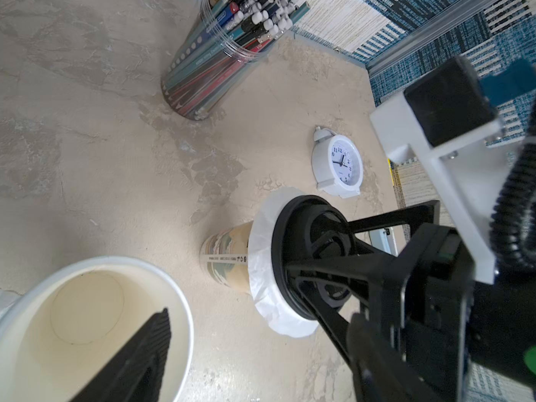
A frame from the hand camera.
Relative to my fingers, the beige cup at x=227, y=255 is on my left.
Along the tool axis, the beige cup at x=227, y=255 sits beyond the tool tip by 14 centimetres.
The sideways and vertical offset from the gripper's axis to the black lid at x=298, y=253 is 3 centimetres right and 4 centimetres down.
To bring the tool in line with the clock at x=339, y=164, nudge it right.
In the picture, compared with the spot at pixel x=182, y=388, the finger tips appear higher.
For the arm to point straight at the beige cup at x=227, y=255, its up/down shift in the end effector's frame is 10 centimetres down.
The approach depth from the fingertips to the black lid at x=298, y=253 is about 8 centimetres.
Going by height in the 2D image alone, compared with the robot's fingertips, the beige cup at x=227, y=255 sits higher.
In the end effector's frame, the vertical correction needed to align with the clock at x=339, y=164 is 11 centimetres down.
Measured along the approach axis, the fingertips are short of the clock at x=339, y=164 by 40 centimetres.
